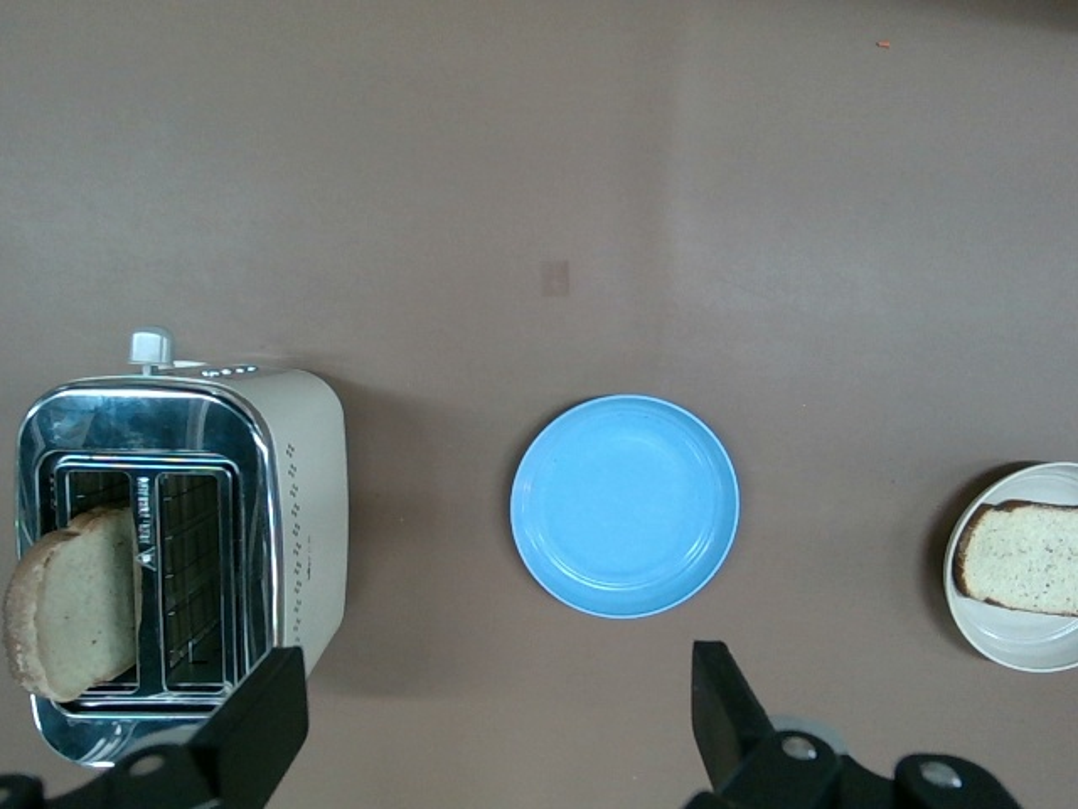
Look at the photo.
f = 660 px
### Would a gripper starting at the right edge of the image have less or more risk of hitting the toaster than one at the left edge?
less

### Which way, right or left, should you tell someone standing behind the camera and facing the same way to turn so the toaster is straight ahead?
left

